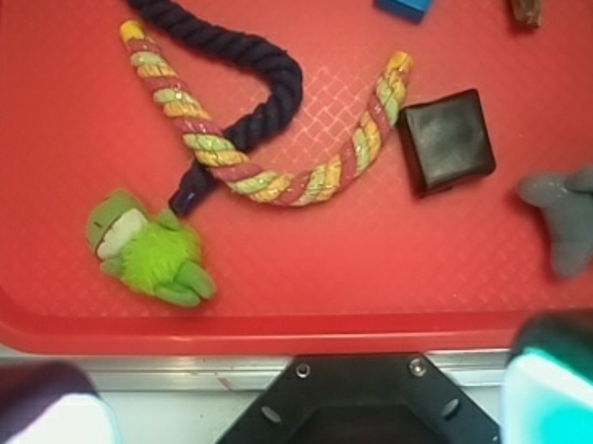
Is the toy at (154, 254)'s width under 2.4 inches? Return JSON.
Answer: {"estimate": true}
